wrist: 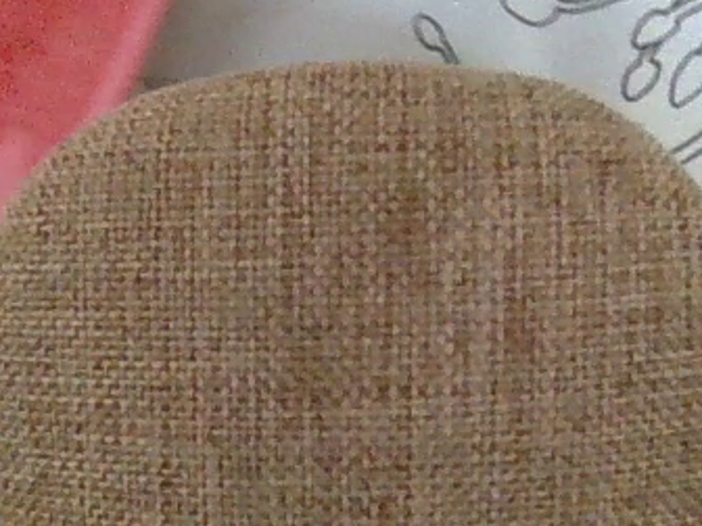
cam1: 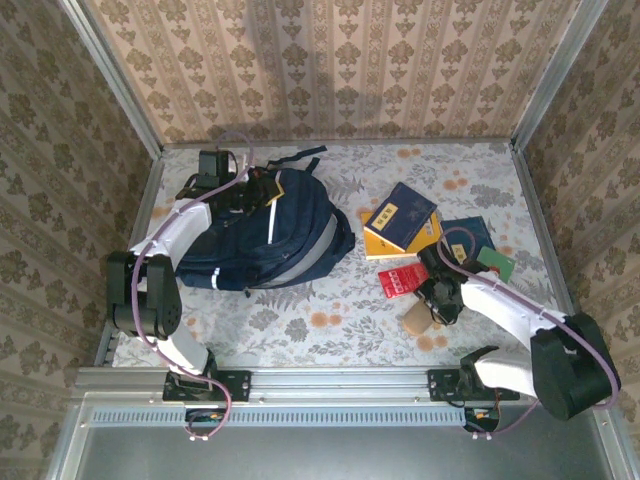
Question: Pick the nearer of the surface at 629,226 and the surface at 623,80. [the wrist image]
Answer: the surface at 629,226

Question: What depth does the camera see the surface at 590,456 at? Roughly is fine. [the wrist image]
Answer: around 6 cm

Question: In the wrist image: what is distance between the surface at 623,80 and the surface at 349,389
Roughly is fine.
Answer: around 5 cm

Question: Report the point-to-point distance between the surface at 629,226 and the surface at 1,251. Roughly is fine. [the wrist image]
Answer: around 5 cm

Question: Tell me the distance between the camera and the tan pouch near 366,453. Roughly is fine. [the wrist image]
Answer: around 6 cm

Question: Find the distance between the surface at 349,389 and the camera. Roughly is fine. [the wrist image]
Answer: around 6 cm

